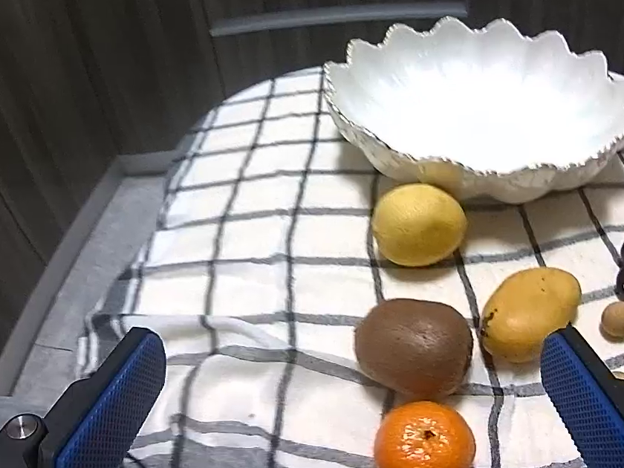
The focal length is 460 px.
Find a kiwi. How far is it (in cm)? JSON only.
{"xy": [414, 348], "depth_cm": 21.0}
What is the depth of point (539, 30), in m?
0.947
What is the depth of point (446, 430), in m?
0.183
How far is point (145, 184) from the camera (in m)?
1.236
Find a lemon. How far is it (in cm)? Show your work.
Location: (418, 226)
Endpoints: (371, 225), (467, 225)
Size in the image = 467 − 371 = 96 px
Real size ≈ 6.3 cm
Depth = focal length × real size / size in the image = 460 × 6.3 / 96 = 30.2 cm
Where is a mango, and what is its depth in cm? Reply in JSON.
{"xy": [529, 314], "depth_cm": 23.1}
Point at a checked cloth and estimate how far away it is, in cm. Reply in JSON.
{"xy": [269, 232], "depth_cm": 35.0}
